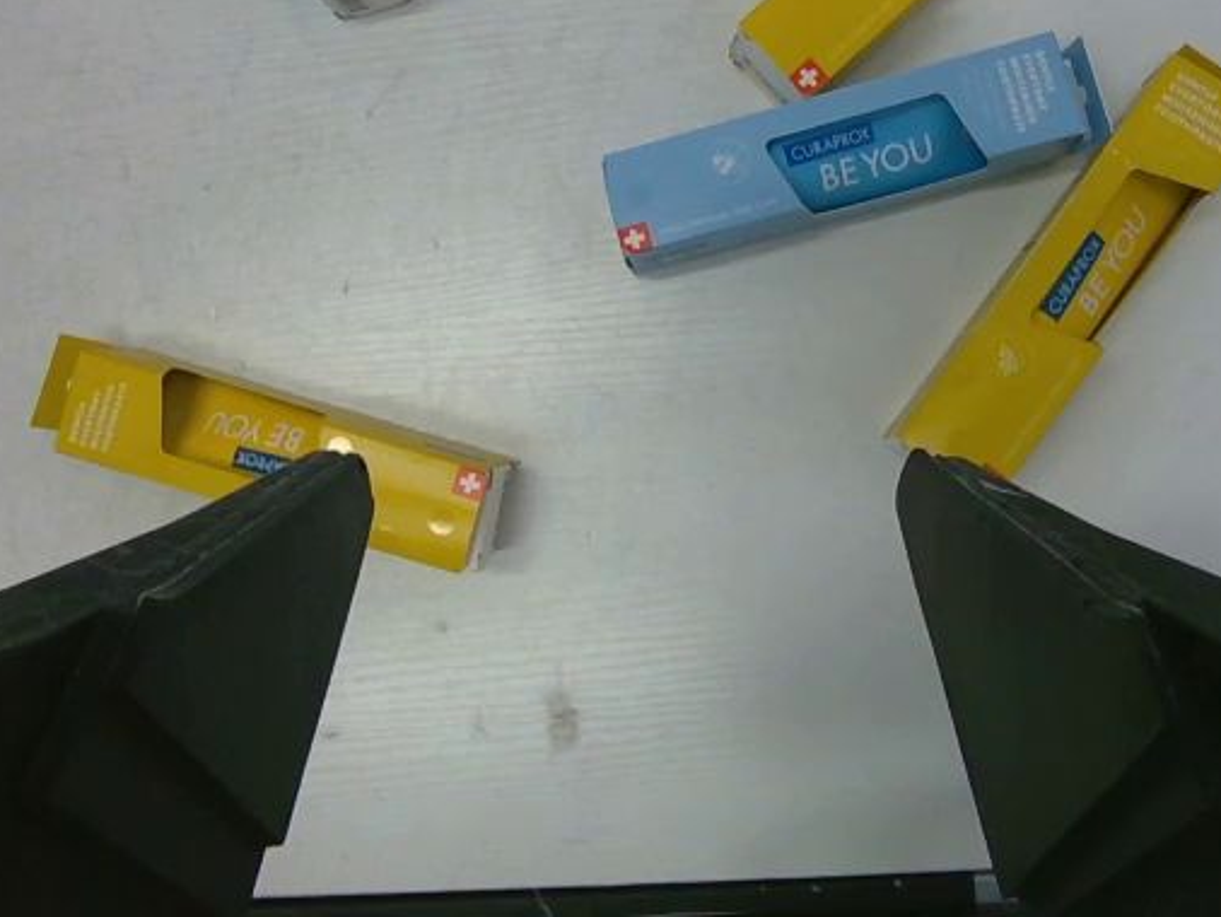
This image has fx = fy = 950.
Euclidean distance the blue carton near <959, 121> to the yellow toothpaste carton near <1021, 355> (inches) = 3.2
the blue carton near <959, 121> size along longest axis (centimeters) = 17.1
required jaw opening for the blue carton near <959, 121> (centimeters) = 4.1
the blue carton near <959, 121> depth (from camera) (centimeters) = 31.6
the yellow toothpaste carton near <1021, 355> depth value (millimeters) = 301
